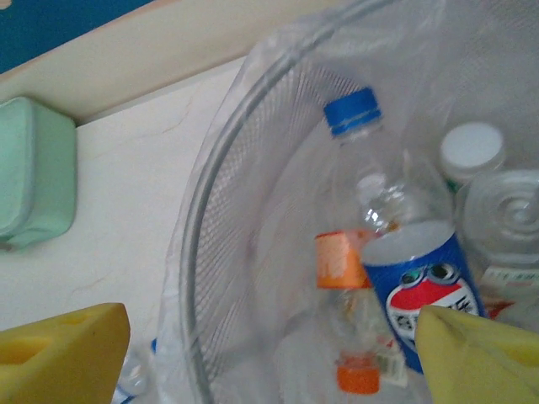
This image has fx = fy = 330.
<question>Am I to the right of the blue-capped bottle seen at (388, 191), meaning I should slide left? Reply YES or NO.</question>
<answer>NO</answer>
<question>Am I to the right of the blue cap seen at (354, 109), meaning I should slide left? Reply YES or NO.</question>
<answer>NO</answer>
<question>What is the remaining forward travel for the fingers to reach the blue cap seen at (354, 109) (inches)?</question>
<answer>4.6 in</answer>
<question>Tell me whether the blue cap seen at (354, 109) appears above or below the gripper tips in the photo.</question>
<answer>above</answer>
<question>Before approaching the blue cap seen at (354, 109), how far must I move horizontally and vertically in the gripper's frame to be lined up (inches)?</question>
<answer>right by 1.8 in / up by 1.4 in</answer>
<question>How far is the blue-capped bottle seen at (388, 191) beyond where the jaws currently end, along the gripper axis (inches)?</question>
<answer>4.2 in</answer>
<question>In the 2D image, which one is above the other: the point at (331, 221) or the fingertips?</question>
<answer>the point at (331, 221)</answer>
